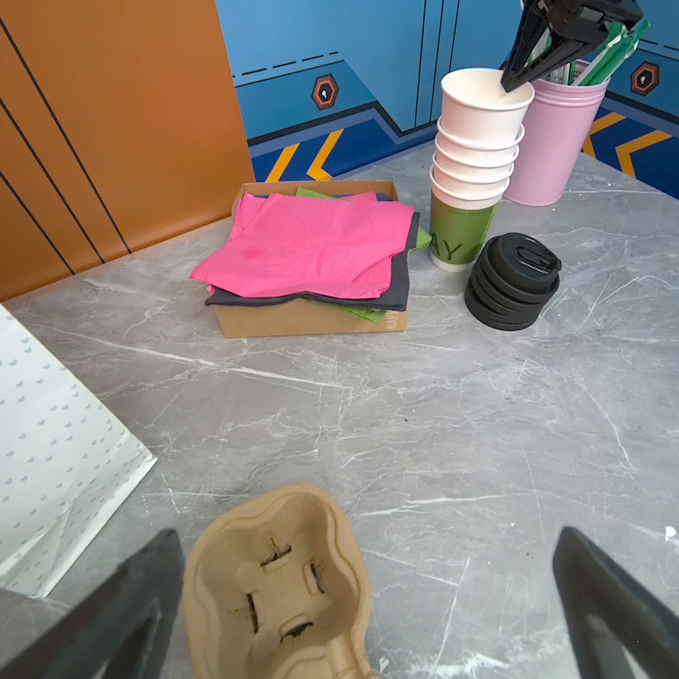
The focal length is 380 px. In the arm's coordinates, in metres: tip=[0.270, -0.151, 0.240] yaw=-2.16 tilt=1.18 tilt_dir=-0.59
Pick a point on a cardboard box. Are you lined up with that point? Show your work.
Cardboard box: at (302, 317)
Going straight down, the gripper lands at: (364, 629)
Gap right in the picture ≈ -0.065 m
Gap up in the picture ≈ 0.255 m
Picture right, in the arm's axes = (cos(yaw), sin(yaw)) = (cos(-2.16), sin(-2.16)) = (-0.556, -0.831)
Picture up, in the arm's axes = (-sin(yaw), cos(yaw)) = (0.831, -0.556)
Move = gap right × picture right + gap up × picture up = -0.065 × (-0.556, -0.831) + 0.255 × (0.831, -0.556) = (0.248, -0.088) m
Goal = tip + move = (0.270, -0.151) + (0.248, -0.088) = (0.518, -0.239) m
Length of the move = √(0.248² + (-0.088)²) = 0.263 m
Lined up (within 0.02 m)? 0.263 ≥ 0.02, so no
